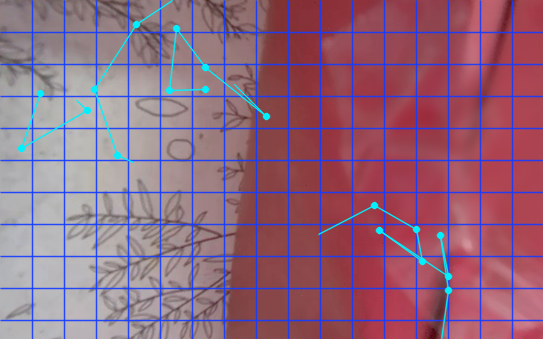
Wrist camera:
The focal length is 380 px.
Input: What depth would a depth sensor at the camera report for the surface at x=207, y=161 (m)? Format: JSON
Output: {"result_m": 0.109}
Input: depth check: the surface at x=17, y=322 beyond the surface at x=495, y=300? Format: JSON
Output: {"result": true}
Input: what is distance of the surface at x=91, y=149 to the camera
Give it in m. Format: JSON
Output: {"result_m": 0.102}
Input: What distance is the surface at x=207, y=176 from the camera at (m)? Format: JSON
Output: {"result_m": 0.110}
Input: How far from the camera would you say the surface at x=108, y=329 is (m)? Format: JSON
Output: {"result_m": 0.114}
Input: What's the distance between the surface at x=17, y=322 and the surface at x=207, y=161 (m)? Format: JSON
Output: {"result_m": 0.057}
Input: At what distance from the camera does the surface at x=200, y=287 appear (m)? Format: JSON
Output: {"result_m": 0.118}
